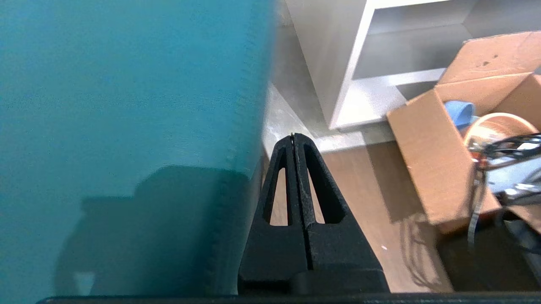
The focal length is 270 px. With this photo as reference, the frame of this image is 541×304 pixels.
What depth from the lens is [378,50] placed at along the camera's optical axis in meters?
0.839

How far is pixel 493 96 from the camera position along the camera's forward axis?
0.665 meters

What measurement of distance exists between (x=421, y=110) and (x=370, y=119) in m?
0.121

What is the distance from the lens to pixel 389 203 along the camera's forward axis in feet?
2.421

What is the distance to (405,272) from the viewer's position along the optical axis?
66.3 cm

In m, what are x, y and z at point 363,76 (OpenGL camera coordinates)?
(0.268, 0.220, -0.785)

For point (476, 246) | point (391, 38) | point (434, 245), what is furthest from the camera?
point (391, 38)

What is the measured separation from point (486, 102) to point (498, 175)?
237 millimetres

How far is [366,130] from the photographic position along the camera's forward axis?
840mm

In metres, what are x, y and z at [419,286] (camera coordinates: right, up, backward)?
(0.359, -0.325, -0.647)

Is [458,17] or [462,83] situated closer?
[462,83]

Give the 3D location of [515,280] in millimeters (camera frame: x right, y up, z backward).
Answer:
(434, -228, -473)

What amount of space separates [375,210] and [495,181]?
0.893 ft

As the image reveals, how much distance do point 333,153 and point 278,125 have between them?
18.6 cm

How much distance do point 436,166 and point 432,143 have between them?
0.196 ft

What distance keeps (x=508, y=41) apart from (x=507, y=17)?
0.466 metres

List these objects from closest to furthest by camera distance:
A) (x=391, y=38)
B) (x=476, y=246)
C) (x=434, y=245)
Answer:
(x=476, y=246) → (x=434, y=245) → (x=391, y=38)

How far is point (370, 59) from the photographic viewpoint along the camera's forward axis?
821 mm

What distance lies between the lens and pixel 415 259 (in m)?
0.677

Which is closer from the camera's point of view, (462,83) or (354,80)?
(462,83)

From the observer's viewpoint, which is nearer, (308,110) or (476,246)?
(476,246)

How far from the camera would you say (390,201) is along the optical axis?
0.740 metres

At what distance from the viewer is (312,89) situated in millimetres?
907
